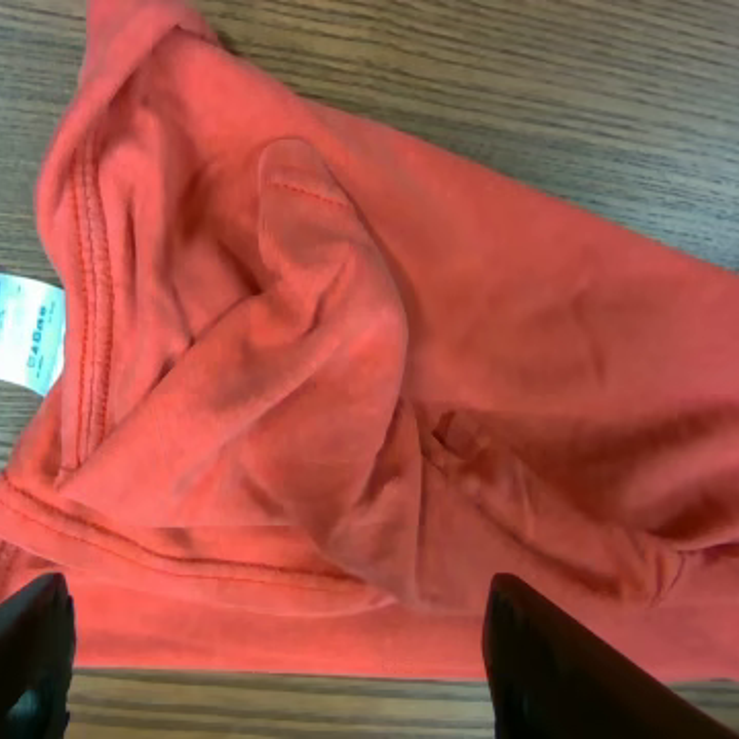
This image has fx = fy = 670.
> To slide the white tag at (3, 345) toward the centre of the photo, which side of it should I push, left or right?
Left.
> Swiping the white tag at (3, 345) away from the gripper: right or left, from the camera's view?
Left.
